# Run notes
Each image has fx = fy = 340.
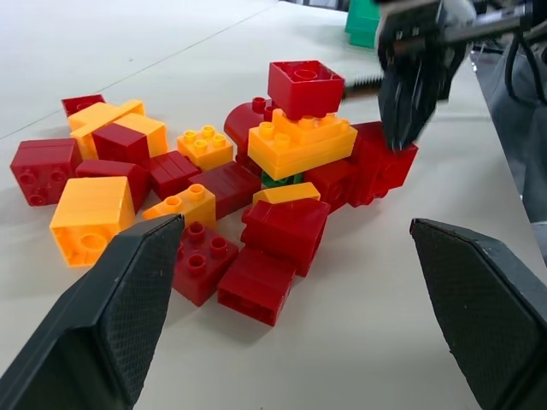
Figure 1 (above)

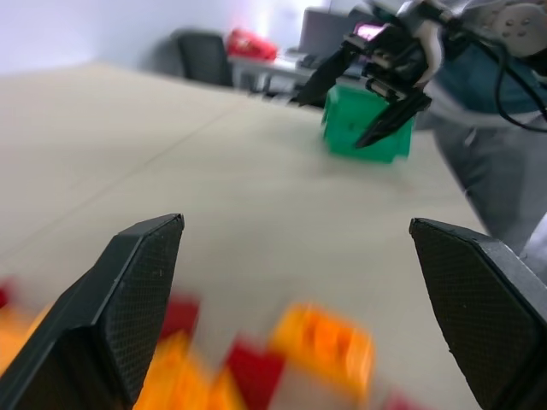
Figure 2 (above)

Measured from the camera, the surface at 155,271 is 0.08 meters away.
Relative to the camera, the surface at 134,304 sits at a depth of 0.07 meters.
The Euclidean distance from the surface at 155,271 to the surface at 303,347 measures 0.12 meters.
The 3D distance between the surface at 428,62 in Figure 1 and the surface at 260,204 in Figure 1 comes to 0.12 meters.
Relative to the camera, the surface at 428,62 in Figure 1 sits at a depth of 0.18 meters.
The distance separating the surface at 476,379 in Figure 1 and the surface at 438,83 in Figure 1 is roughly 0.16 meters.
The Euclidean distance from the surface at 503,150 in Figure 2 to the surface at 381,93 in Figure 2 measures 0.64 meters.
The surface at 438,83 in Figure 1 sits 0.18 meters from the camera.
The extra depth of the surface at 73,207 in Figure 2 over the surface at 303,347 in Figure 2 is 0.12 meters.
